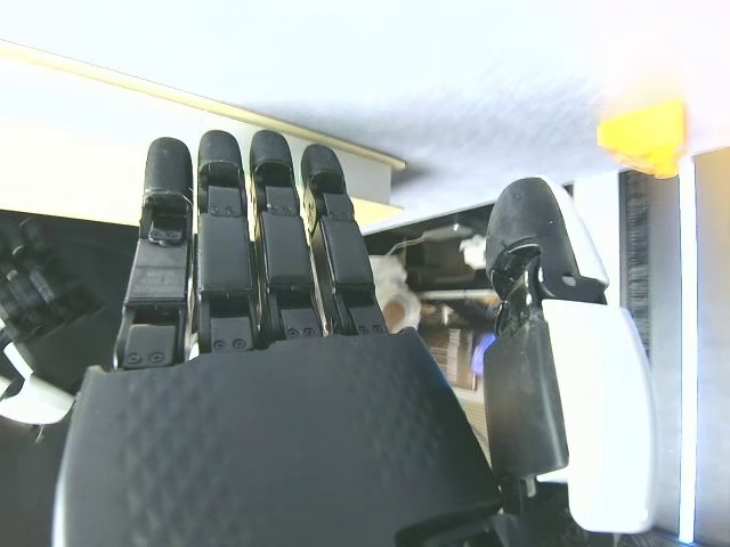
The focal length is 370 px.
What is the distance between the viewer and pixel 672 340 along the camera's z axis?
0.373 meters

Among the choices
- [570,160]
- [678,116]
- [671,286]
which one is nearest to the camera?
[678,116]

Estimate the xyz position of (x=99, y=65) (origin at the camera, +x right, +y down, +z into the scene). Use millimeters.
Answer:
(-99, -85, 128)

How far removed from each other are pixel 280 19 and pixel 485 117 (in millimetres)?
107

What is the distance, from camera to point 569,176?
0.249 meters

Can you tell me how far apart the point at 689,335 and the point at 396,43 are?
42.4 centimetres

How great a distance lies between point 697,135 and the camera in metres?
0.179

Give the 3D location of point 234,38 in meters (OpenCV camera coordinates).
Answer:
(-0.047, -0.091, 0.125)

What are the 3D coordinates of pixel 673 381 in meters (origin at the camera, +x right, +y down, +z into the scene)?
(0.324, 0.093, 0.367)

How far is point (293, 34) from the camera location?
0.123 m

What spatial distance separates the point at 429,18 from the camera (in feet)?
0.377

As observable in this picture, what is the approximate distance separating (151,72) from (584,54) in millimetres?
164

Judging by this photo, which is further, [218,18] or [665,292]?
[665,292]

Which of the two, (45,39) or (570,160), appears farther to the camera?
(570,160)

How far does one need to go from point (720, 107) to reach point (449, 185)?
0.514 feet

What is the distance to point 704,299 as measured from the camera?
35.7cm

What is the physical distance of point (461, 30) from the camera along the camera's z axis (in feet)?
0.391

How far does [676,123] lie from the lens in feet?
0.502

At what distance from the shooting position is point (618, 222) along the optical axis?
1.404 feet

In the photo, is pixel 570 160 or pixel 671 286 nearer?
pixel 570 160

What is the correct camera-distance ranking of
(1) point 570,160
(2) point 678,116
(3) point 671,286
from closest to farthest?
(2) point 678,116 < (1) point 570,160 < (3) point 671,286

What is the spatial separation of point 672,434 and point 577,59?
41.0 cm

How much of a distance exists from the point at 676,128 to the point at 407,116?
12.2 centimetres
